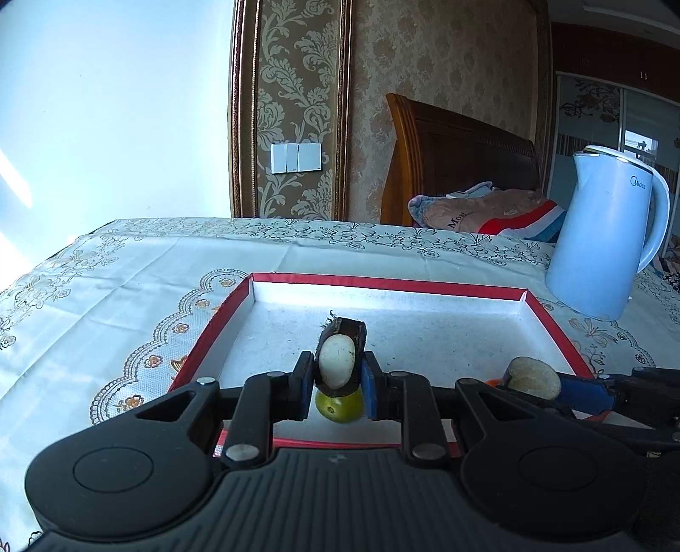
> Using depth, how far is the red tray at <429, 285> from the green round fruit at <339, 408>? Roughly is fine.
around 18 centimetres
> What's the camera's distance to the green round fruit at <339, 408>? Roughly is fine.
around 19 centimetres
> what is distance of the spot at <195, 392> to the camera
Roughly is fine.
around 9 centimetres
> Find the depth of the red tray at <429, 285>. Roughly is fine.
around 33 centimetres
> Quick sanity check: the spot at <212, 276> more than 20 centimetres out from the camera? (yes/no)
yes
